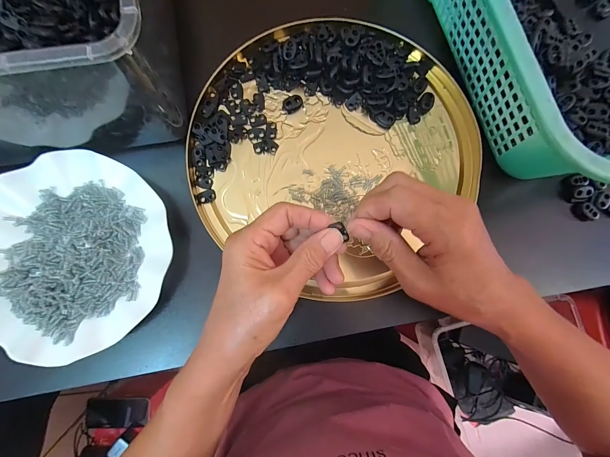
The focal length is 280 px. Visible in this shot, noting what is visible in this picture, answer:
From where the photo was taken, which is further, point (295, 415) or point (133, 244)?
point (295, 415)

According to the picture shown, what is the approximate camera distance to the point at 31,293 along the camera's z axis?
24.3 centimetres

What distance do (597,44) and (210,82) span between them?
16.27 inches

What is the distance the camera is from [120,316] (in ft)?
0.83

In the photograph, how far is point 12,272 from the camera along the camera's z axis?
25.5 cm

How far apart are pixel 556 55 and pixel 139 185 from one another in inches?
16.95

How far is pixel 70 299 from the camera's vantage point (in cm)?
25.2

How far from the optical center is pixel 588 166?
7.69 inches

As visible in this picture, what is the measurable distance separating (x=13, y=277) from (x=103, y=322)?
9.2 cm

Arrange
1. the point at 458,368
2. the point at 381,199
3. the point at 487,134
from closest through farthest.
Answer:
the point at 381,199 → the point at 487,134 → the point at 458,368

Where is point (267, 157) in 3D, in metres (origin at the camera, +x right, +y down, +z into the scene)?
(-0.040, -0.075, 0.291)

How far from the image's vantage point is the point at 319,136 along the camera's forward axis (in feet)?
0.98

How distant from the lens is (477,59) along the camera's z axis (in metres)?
0.27

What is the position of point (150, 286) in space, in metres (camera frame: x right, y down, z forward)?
(-0.142, 0.054, 0.255)

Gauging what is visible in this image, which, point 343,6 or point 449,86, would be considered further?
point 343,6

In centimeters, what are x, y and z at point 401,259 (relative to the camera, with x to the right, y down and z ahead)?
(6.6, 2.1, 18.9)

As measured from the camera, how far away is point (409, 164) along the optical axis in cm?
29.5

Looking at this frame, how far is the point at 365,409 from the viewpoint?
1.004 ft

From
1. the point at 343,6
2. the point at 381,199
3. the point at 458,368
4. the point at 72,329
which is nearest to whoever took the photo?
the point at 381,199

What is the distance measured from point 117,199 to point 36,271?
9.5 centimetres

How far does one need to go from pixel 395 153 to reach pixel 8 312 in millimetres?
395

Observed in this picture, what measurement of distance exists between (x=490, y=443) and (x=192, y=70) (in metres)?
1.30

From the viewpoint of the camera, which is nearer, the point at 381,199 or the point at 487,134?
the point at 381,199
